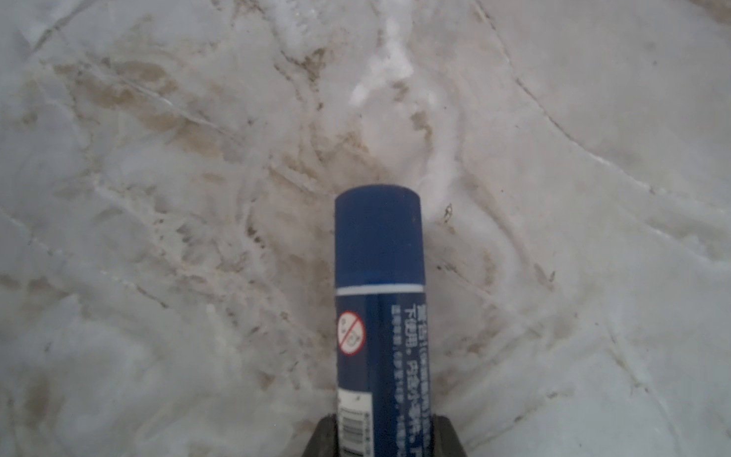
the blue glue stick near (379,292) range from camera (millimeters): 80
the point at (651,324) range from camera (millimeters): 94
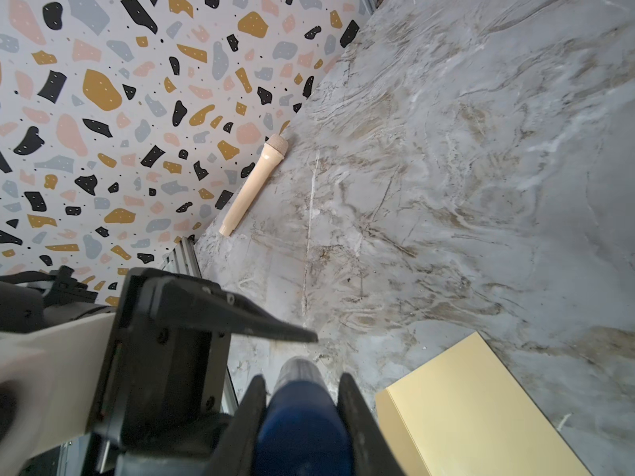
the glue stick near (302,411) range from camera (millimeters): 65
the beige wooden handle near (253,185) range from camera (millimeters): 566
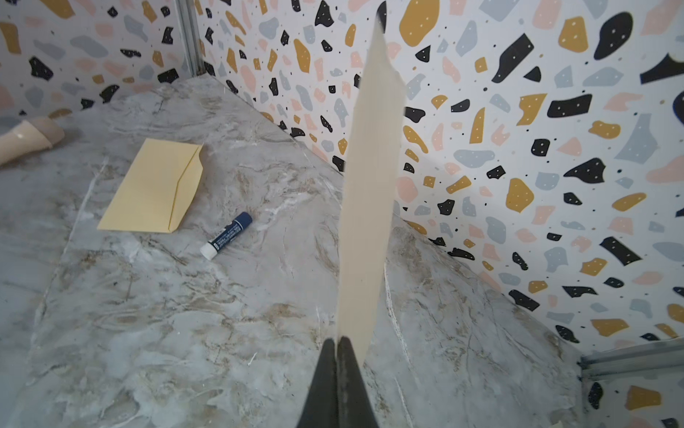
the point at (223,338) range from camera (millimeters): 363
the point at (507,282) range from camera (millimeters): 548
